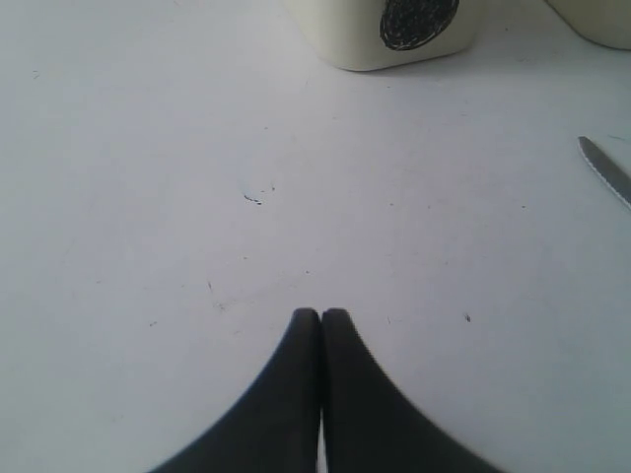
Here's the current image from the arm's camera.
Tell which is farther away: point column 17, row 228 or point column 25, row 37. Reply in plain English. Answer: Ranking point column 17, row 228 and point column 25, row 37 by depth, the farther comes out as point column 25, row 37.
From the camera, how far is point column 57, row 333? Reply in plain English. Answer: The distance between the lens and point column 57, row 333 is 267mm.
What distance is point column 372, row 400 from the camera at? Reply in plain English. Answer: Point column 372, row 400 sits 77mm from the camera.
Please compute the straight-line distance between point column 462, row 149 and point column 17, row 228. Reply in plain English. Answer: Point column 17, row 228 lies at a distance from point column 462, row 149 of about 329mm.
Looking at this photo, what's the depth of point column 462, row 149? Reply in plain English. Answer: The estimated depth of point column 462, row 149 from the camera is 385mm.
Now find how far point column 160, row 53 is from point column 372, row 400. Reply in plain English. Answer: A string stretched from point column 372, row 400 to point column 160, row 53 would measure 493mm.
